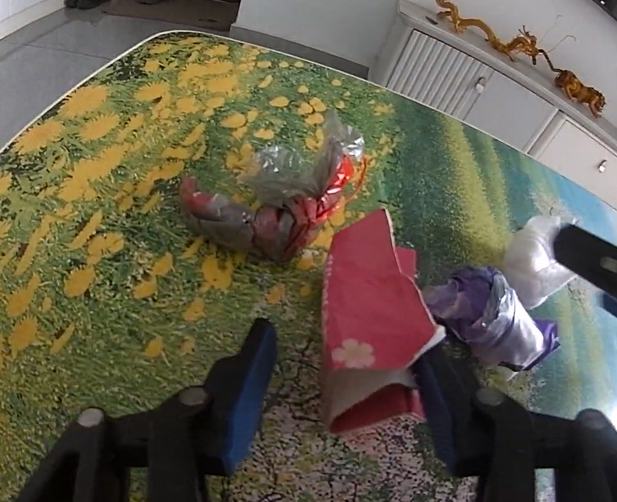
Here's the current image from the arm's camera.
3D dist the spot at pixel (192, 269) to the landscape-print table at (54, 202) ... 8cm
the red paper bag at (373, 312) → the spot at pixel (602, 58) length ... 164cm
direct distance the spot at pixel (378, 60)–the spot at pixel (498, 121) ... 46cm
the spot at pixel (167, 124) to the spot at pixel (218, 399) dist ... 17cm
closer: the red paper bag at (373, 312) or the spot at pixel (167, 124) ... the red paper bag at (373, 312)
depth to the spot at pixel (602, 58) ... 95cm
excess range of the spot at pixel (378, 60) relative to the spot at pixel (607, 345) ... 90cm
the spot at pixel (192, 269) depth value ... 14cm
